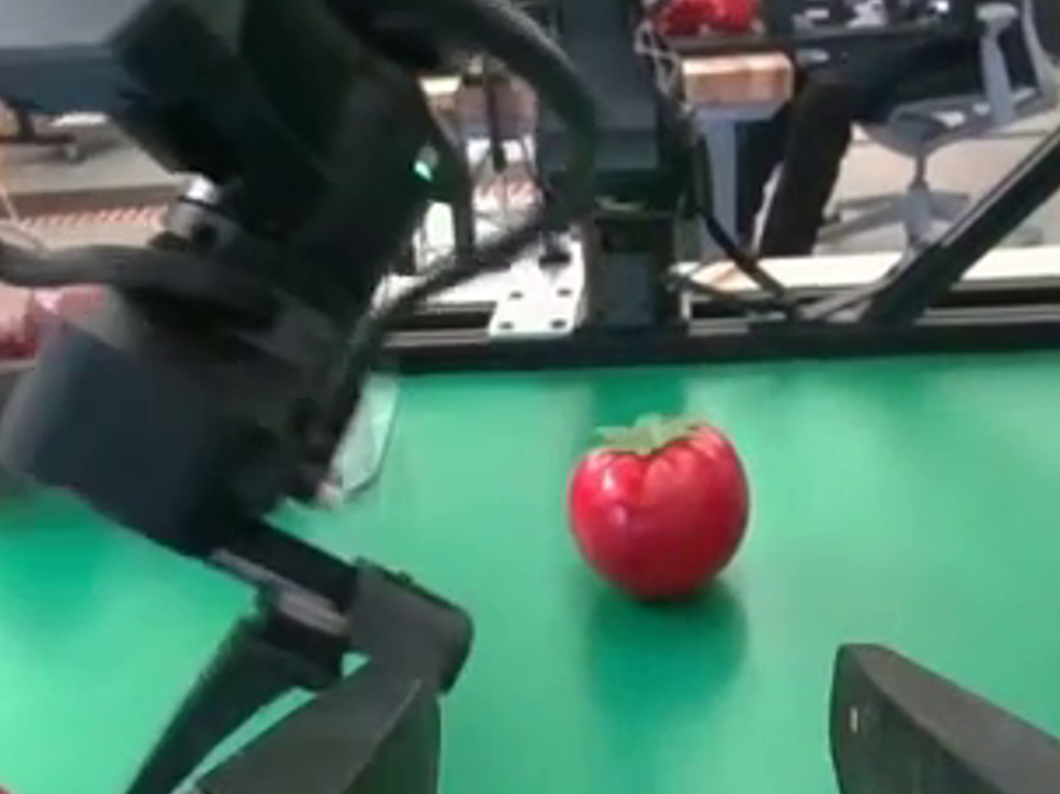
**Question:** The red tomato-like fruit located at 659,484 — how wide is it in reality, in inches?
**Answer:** It's about 2.5 inches across.

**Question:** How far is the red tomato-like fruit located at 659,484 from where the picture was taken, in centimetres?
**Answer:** The camera is 41.2 centimetres from the red tomato-like fruit located at 659,484.

